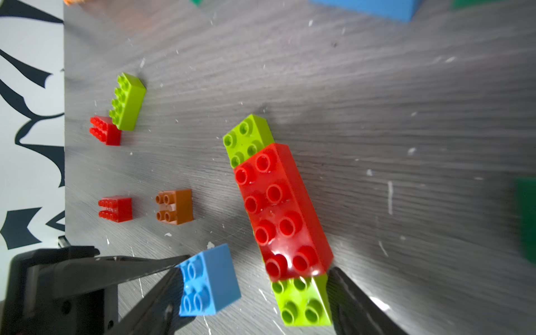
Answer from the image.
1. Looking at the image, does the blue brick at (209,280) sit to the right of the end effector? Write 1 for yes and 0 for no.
0
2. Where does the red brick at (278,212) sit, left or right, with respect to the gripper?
Right, judging by the image.
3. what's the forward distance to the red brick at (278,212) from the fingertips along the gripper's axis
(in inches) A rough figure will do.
It's 1 in.
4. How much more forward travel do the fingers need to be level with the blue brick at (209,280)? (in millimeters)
Around 7 mm forward.
